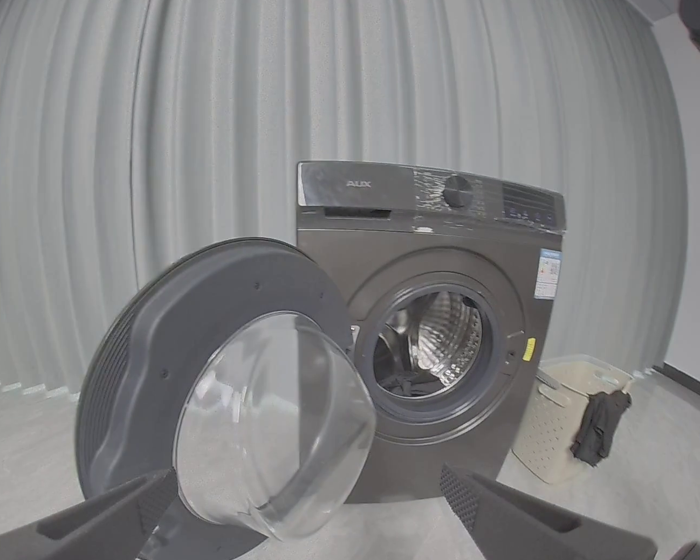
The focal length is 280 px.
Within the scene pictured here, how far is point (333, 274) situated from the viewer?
528 mm

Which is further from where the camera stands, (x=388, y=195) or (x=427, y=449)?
(x=427, y=449)

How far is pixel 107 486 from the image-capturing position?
13.1 centimetres

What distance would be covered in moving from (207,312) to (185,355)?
0.142ft

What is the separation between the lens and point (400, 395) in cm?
73.3

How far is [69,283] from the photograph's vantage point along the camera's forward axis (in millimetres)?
841

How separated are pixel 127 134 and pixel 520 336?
1428 millimetres

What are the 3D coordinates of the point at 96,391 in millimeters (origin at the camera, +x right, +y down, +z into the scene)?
(-198, 81, 152)

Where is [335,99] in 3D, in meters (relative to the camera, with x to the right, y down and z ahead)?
(-0.035, -0.666, 0.965)

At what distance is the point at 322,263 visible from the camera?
1.715ft

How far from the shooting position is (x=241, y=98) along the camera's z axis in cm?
91.3

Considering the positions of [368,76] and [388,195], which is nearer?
[388,195]

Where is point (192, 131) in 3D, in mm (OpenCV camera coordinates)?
(-554, -575, 894)

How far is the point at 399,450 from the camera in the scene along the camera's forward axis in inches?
23.84

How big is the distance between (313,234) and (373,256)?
0.120 meters

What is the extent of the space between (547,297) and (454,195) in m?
0.335

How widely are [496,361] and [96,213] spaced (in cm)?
142.6

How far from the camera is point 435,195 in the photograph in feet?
1.724

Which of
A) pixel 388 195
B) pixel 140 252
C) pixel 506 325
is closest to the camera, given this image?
pixel 388 195

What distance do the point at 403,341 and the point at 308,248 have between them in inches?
19.99

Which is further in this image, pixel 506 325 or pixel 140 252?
pixel 140 252

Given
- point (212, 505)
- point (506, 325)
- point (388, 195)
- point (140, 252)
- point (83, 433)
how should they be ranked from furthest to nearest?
point (140, 252) → point (506, 325) → point (388, 195) → point (212, 505) → point (83, 433)

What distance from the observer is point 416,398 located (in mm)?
680
